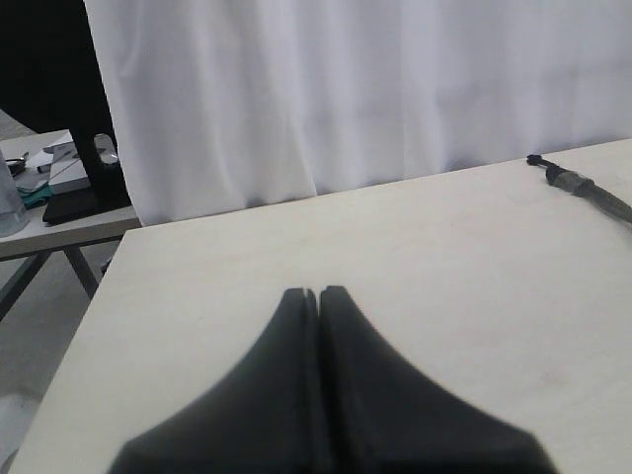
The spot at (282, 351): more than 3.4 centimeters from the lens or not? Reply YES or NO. YES
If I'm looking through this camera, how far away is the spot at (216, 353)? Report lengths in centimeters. Around 43.3 centimeters.
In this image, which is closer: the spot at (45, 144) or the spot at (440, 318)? The spot at (440, 318) is closer.
